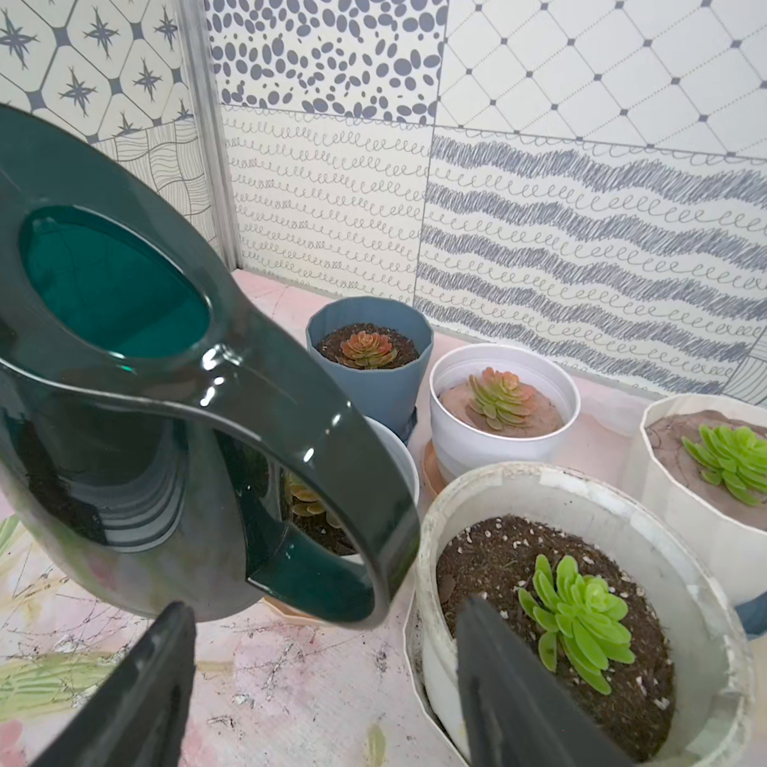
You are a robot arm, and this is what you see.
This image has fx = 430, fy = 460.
gap between jaw tips and the worn white pot located at column 745, row 555? Use cm. Roughly is fine. Answer: Estimated at 36 centimeters.
is the green succulent located at column 579, row 616 more right than the gripper fingers
(yes/no) Answer: yes
What's the camera's distance to the green succulent located at column 579, row 616? Use cm. Roughly is fine. Answer: It's 24 centimeters away.
